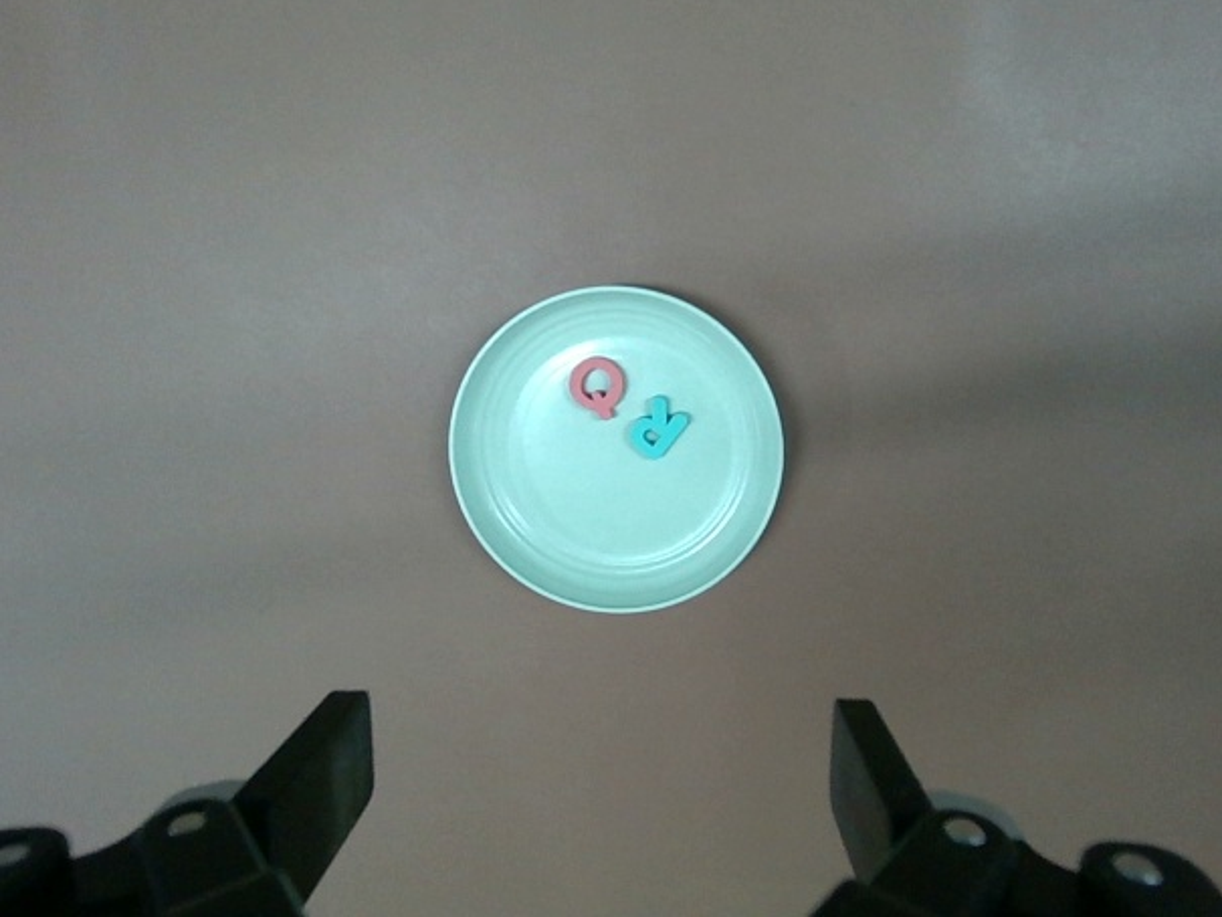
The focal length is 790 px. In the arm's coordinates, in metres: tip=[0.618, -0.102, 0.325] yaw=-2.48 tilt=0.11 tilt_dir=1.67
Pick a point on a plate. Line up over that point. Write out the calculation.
Plate: at (617, 447)
Going straight down, the gripper lands at: (665, 449)
Gap right in the picture ≈ -0.031 m
Gap up in the picture ≈ 0.001 m
Picture right, in the arm's axes = (cos(yaw), sin(yaw)) = (cos(-2.48), sin(-2.48)) = (-0.789, -0.614)
Picture up, in the arm's axes = (-sin(yaw), cos(yaw)) = (0.614, -0.789)
Move = gap right × picture right + gap up × picture up = -0.031 × (-0.789, -0.614) + 0.001 × (0.614, -0.789) = (0.025, 0.018) m
Target = tip + move = (0.618, -0.102) + (0.025, 0.018) = (0.643, -0.084) m
Length of the move = √(0.025² + 0.018²) = 0.031 m
Lined up before the move (within 0.02 m)? 0.031 ≥ 0.02, so no
